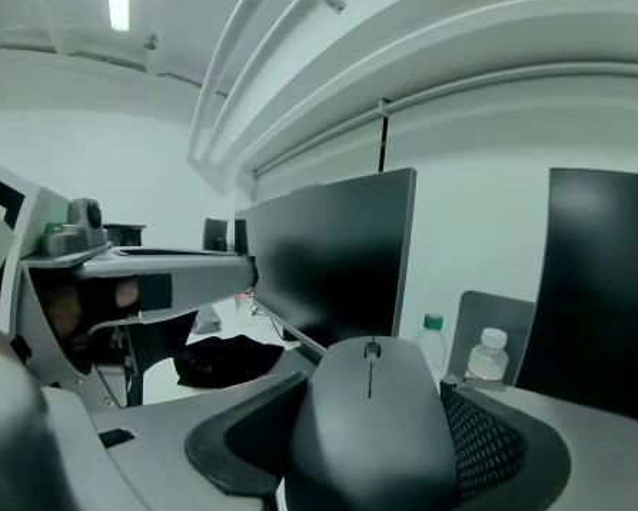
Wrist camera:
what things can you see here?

a computer mouse, monitors, two plastic bottles, a black cloth-like item, ceiling pipes

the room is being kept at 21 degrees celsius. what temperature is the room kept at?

21 degrees celsius

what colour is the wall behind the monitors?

white, with a slight green tint

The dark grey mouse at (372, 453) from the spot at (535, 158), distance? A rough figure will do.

I get 79cm.

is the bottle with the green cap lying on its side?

no, it's standing upright

